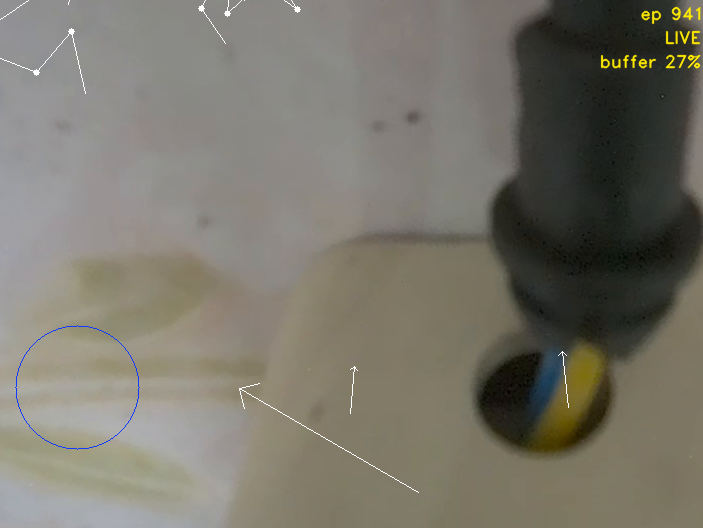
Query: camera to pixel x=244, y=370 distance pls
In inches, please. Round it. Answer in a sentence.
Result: The photo places pixel x=244, y=370 at a depth of 3 inches.
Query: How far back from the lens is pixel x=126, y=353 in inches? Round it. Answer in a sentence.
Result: The camera depth at pixel x=126, y=353 is 3 inches.
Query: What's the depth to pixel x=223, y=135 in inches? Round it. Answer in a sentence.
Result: The camera sees pixel x=223, y=135 at a depth of 2 inches.
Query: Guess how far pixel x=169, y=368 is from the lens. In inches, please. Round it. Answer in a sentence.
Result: Seen from the camera, pixel x=169, y=368 lies at a depth of 3 inches.
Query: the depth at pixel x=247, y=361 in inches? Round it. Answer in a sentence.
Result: The range from the camera to pixel x=247, y=361 is 3 inches.
